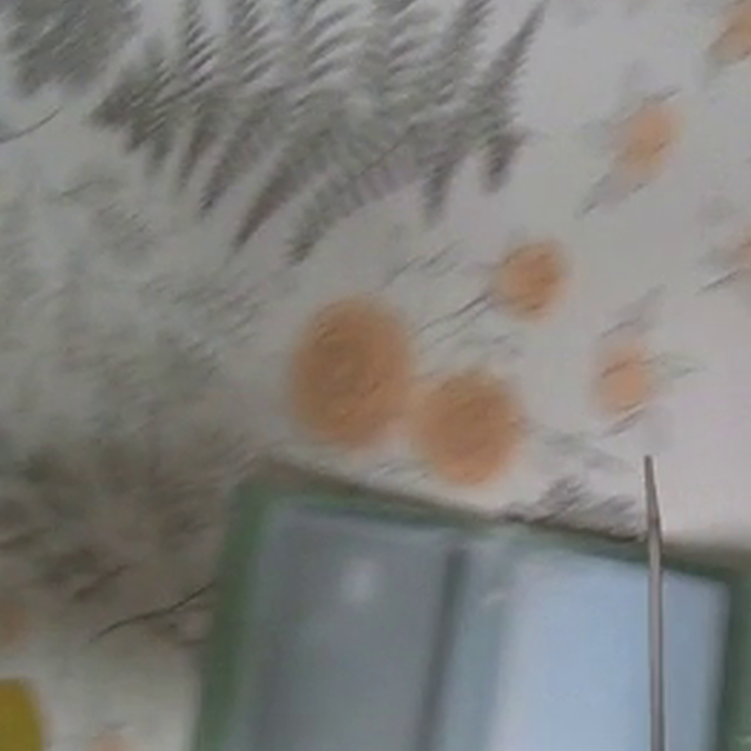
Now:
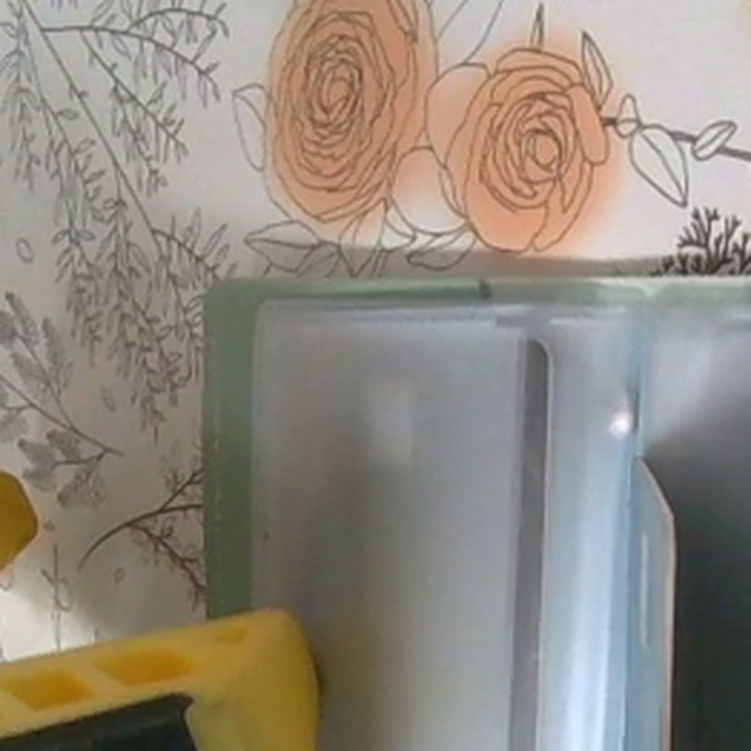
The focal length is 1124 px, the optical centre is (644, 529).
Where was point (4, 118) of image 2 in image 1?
[50, 329]
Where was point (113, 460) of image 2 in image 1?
[128, 573]
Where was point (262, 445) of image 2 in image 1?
[270, 574]
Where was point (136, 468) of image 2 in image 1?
[147, 581]
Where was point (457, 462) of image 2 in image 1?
[413, 594]
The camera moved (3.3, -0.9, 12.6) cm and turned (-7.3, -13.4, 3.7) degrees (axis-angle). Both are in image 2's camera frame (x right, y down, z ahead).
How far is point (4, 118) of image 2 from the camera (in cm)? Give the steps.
Match in image 1: (50, 329)
Lens distortion: too large to triangulate
Estimated depth ≈ 23.8 cm
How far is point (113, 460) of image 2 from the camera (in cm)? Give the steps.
Match in image 1: (128, 573)
Lens distortion: small
Corrected for the turn = (128, 573) rotated by (7.3, 13.4, -3.7) degrees = (419, 454)
Shift in x = 419 - 113 = 306 px
Pixels from centre = 419 - 644 = -225 px
Depth = (focal length * move right - pixels from centre * move ahead) / shift = (1124 * 3.3 - (-225) * 12.6) / 306 = (3709.2 - (-2835)) / 306 = 6544.2 / 306 = 21.4 cm
